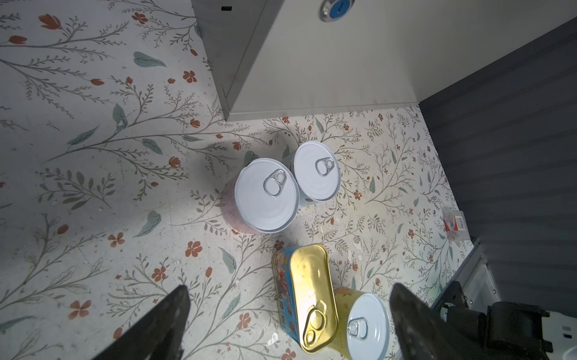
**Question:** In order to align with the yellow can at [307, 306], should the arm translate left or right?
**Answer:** Right.

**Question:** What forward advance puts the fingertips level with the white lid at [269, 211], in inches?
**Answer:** About 4.5 inches.

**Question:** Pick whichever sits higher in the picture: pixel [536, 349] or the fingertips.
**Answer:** The fingertips.

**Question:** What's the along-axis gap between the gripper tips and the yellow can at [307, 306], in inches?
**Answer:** About 3.1 inches.

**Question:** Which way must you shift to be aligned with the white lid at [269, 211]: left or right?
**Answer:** Left.

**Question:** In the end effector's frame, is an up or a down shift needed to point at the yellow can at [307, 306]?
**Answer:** Down.

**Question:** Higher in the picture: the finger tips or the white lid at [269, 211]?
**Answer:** The white lid at [269, 211].

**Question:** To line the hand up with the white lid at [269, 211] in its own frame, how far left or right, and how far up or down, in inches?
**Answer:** 0.7 inches to the left, 1.4 inches down.

